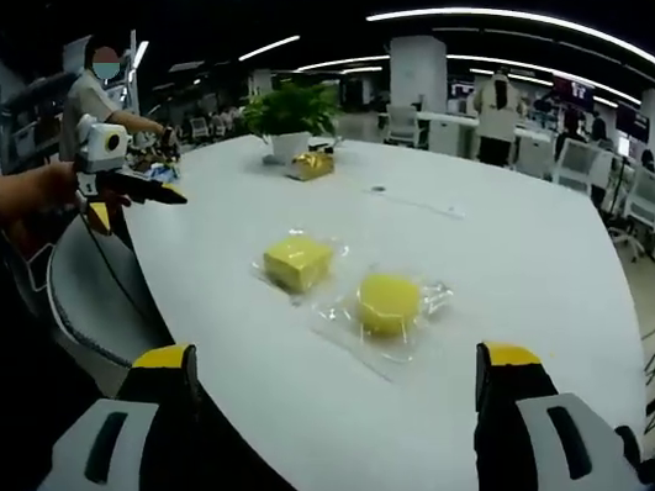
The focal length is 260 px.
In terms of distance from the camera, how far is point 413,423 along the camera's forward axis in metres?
0.195

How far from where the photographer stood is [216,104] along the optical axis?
4902 millimetres

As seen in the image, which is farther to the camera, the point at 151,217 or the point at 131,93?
the point at 131,93

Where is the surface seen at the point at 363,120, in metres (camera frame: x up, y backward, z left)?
(2.689, -5.118, -0.759)

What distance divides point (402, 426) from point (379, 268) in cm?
25.1

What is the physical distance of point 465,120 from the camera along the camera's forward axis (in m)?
2.653

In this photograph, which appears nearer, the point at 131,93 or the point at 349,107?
the point at 131,93

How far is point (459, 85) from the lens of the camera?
4.629m

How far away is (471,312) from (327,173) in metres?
0.658

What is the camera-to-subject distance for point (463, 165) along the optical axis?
2.917 feet

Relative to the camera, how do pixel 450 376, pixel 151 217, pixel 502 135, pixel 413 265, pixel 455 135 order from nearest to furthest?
pixel 450 376
pixel 413 265
pixel 151 217
pixel 502 135
pixel 455 135

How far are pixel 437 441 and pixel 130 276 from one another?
1.761 feet

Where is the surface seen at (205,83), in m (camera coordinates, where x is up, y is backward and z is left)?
(3.601, -4.563, 2.789)

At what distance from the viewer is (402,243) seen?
0.463 m

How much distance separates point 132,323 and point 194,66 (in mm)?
6286

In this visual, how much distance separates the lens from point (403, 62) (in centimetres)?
435.2

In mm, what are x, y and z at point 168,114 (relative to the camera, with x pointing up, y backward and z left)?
(2841, -4432, 3547)

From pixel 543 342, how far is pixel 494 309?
92mm

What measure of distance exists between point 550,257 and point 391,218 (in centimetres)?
35.5

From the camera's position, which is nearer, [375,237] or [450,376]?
[450,376]

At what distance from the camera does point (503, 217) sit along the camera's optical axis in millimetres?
520

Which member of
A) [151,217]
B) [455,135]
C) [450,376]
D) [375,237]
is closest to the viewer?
[450,376]

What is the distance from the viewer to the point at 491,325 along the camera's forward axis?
10.99 inches
